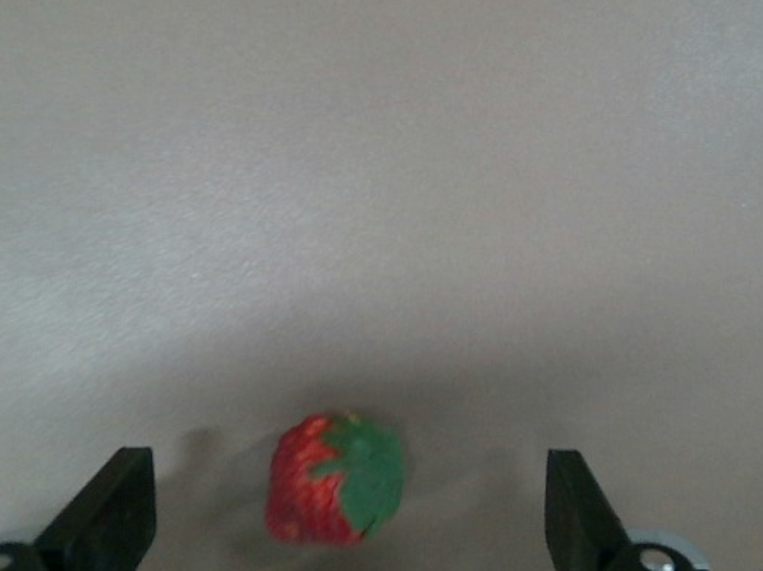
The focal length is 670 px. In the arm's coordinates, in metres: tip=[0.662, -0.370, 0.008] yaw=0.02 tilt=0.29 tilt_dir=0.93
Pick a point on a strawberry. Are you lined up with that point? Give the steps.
Strawberry: at (336, 479)
Spot straight below the gripper: (352, 464)
Offset right in the picture ≈ -0.005 m
Offset up in the picture ≈ -0.001 m
Picture right, in the arm's axes = (cos(yaw), sin(yaw)) = (cos(0.02), sin(0.02)) = (1.000, 0.020)
Picture up, in the arm's axes = (-sin(yaw), cos(yaw)) = (-0.020, 1.000)
Move = offset right × picture right + offset up × picture up = -0.005 × (1.000, 0.020) + (-0.001) × (-0.020, 1.000) = (-0.005, -0.001) m
New position = tip + move = (0.662, -0.370) + (-0.005, -0.001) = (0.657, -0.371) m
Length of the move = √((-0.005)² + (-0.001)²) = 0.005 m
Lined up (within 0.02 m)? 0.005 < 0.02, so yes
